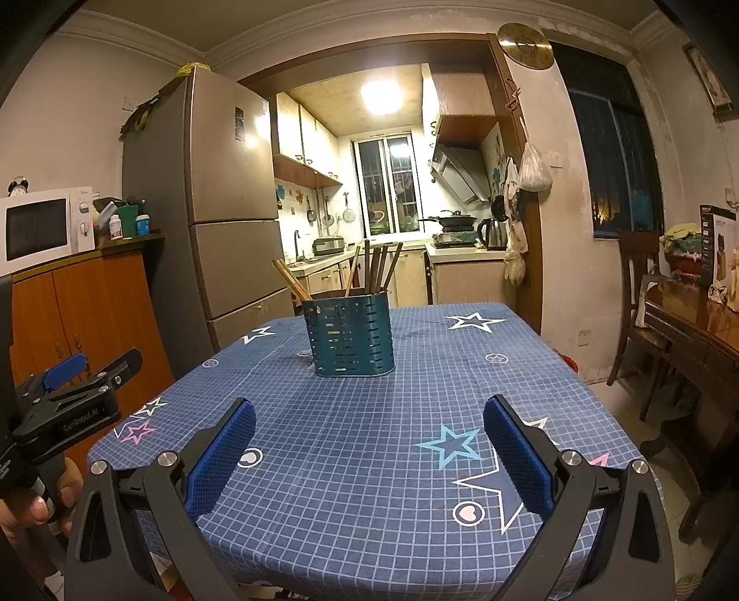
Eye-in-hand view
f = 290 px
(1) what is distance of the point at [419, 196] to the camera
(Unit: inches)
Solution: 132.1 inches
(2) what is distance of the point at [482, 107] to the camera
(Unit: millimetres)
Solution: 1291 millimetres
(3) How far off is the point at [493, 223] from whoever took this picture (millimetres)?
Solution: 1618 millimetres
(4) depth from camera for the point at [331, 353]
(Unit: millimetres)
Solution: 481 millimetres
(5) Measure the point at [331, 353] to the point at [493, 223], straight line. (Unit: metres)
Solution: 1.563 metres
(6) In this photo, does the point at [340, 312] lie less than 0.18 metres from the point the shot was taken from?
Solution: nope
